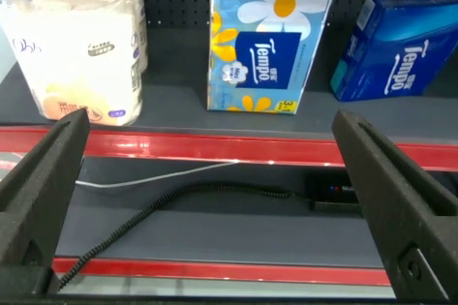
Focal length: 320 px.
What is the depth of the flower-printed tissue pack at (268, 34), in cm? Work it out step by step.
Real size ≈ 13.2 cm
Opposite edges: (210, 33), (320, 35)
Size in pixels = sqrt((320 - 210)^2 + (35 - 33)^2) = 110 px
Depth = focal length * real size / size in pixels = 320 * 13.2 / 110 = 38.4 cm
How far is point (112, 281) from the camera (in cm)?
76.4
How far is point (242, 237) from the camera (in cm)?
76.7
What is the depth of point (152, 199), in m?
0.839
